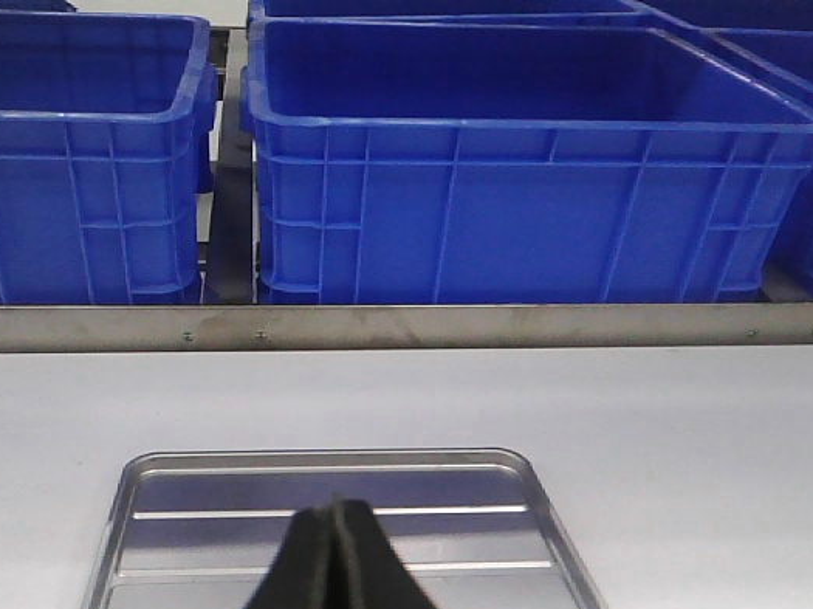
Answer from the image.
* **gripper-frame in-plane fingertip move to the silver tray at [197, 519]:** 2.8 in left, 6.1 in down
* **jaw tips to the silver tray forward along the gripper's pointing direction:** 10.0 in
